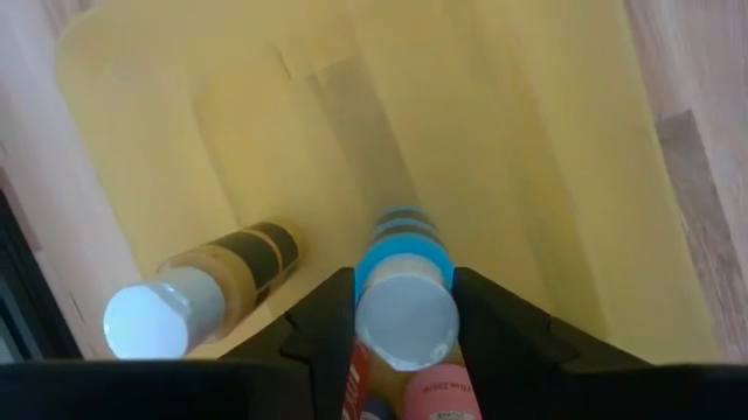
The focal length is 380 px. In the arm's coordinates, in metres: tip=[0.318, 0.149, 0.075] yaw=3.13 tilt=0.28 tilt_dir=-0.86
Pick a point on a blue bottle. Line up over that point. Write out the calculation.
Blue bottle: at (403, 293)
Spot straight below the gripper: (411, 279)
Error right in the picture ≈ -0.001 m
Error up in the picture ≈ 0.002 m
Picture right, in the arm's axes = (cos(yaw), sin(yaw)) = (cos(3.13), sin(3.13)) = (-1.000, 0.012)
Picture up, in the arm's axes = (-sin(yaw), cos(yaw)) = (-0.012, -1.000)
Move = error right × picture right + error up × picture up = -0.001 × (-1.000, 0.012) + 0.002 × (-0.012, -1.000) = (0.001, -0.002) m
New position = tip + move = (0.318, 0.149) + (0.001, -0.002) = (0.319, 0.147) m
Distance to move = √(0.001² + (-0.002)²) = 0.002 m
Already lined up (within 0.02 m)? 0.002 < 0.02, so yes
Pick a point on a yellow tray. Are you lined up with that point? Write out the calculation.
Yellow tray: at (561, 175)
Spot straight below the gripper: (411, 279)
Error right in the picture ≈ 0.063 m
Error up in the picture ≈ 0.027 m
Picture right, in the arm's axes = (cos(yaw), sin(yaw)) = (cos(3.13), sin(3.13)) = (-1.000, 0.012)
Picture up, in the arm's axes = (-sin(yaw), cos(yaw)) = (-0.012, -1.000)
Move = error right × picture right + error up × picture up = 0.063 × (-1.000, 0.012) + 0.027 × (-0.012, -1.000) = (-0.063, -0.026) m
New position = tip + move = (0.318, 0.149) + (-0.063, -0.026) = (0.255, 0.123) m
Distance to move = √((-0.063)² + (-0.026)²) = 0.068 m
Lined up (within 0.02 m)? 0.068 ≥ 0.02, so no
